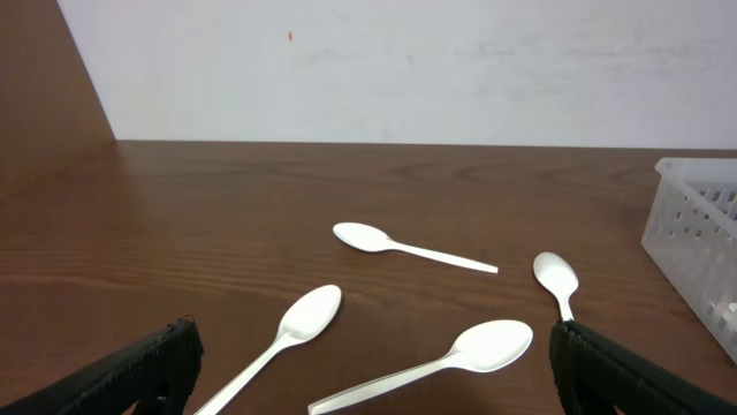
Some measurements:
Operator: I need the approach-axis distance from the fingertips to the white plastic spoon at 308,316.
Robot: 16.3cm.
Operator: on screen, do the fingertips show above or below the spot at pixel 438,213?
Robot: Below.
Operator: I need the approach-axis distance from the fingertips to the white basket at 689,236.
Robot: 19.0cm.
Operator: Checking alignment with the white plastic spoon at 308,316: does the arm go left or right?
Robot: Left.
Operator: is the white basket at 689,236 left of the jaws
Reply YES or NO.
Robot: NO.
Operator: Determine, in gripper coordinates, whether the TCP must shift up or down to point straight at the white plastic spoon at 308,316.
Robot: Down.
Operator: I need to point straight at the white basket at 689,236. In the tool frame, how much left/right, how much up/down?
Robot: Right 25.9cm; down 8.1cm.
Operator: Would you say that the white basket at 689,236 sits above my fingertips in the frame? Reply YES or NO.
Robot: YES.
